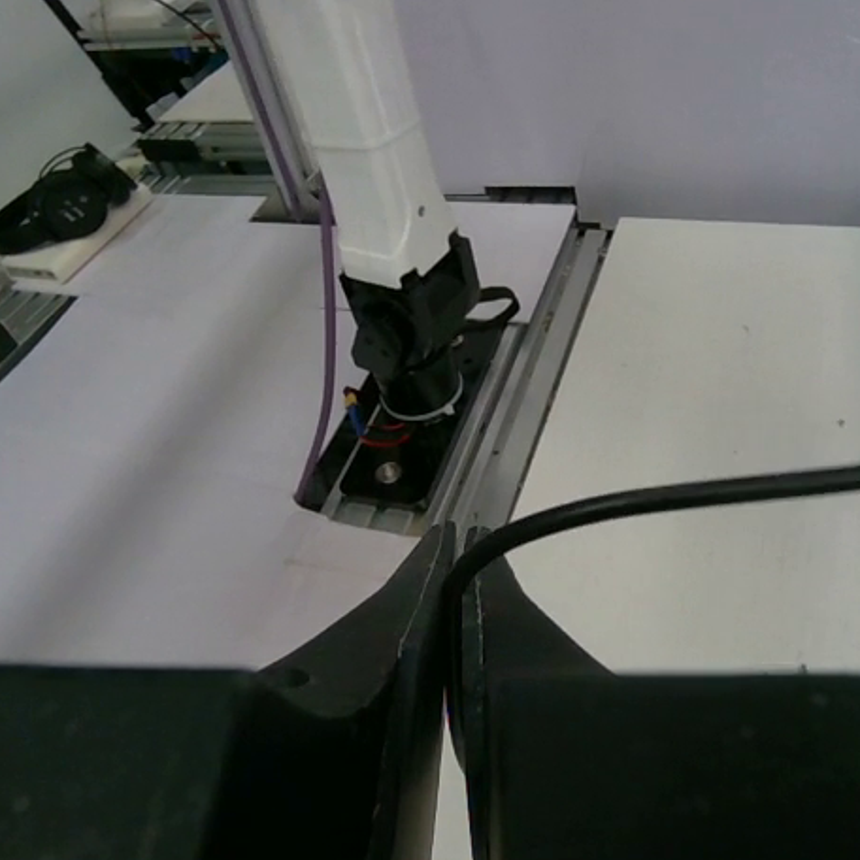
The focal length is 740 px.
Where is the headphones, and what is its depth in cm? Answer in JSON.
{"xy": [74, 191], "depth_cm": 78.7}
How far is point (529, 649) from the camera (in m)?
0.09
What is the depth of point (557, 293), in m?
0.68
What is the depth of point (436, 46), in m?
0.69
